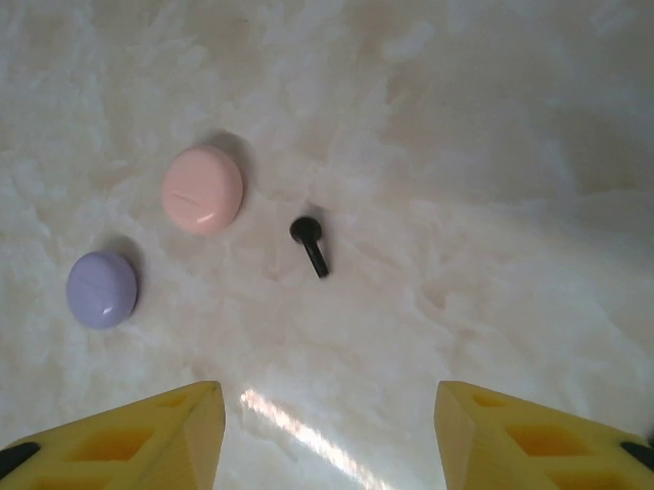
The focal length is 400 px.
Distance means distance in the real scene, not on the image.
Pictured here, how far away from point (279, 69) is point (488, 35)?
0.353 ft

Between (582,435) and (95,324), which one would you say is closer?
(582,435)

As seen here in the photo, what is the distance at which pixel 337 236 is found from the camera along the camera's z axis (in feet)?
0.668

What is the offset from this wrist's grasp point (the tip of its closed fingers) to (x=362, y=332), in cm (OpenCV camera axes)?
(1.6, 0.5, 10.3)

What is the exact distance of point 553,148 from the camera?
0.167 metres

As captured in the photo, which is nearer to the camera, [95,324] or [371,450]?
[371,450]

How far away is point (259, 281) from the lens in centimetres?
22.0

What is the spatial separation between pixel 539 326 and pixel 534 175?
6.4 centimetres

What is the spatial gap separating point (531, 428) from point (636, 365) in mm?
118

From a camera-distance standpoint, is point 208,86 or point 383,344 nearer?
point 383,344

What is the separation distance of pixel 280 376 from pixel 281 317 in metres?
0.031

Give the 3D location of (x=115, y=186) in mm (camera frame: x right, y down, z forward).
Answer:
(-141, -42, 267)

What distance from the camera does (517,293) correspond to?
17.0cm

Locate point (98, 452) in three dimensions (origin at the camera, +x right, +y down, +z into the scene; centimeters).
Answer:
(-4.0, 3.6, 6.9)

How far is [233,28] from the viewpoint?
0.771 ft

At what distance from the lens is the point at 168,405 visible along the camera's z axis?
0.257ft

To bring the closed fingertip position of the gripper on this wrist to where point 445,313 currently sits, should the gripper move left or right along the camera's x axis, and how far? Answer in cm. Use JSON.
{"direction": "right", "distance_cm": 5.3}

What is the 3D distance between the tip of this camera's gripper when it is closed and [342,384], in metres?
0.111

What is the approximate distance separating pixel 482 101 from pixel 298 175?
9.5 cm

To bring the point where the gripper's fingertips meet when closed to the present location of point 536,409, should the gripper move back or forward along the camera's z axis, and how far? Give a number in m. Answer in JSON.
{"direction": "back", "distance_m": 0.019}

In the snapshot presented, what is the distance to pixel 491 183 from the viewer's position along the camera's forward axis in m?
0.176

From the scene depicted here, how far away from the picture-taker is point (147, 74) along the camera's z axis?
260 millimetres

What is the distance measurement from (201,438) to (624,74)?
0.644 ft

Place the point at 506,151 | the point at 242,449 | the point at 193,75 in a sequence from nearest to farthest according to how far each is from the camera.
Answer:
the point at 506,151
the point at 242,449
the point at 193,75

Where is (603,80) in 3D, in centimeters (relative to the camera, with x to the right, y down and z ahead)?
(11.2, -6.9, 16.1)

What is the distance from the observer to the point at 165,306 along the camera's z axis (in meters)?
0.246

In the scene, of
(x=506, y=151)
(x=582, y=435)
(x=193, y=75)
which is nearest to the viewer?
(x=582, y=435)
